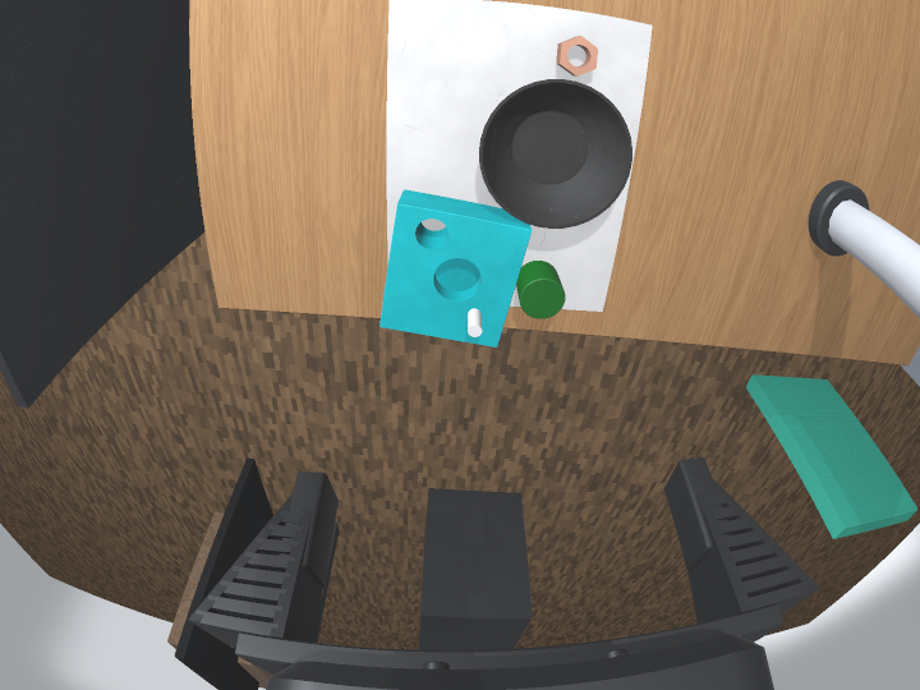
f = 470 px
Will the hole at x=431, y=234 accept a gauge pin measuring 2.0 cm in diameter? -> Yes
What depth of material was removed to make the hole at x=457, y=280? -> Approx. 1.9 cm
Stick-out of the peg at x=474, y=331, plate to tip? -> Approx. 2.9 cm
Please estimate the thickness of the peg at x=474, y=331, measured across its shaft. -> Approx. 1.3 cm
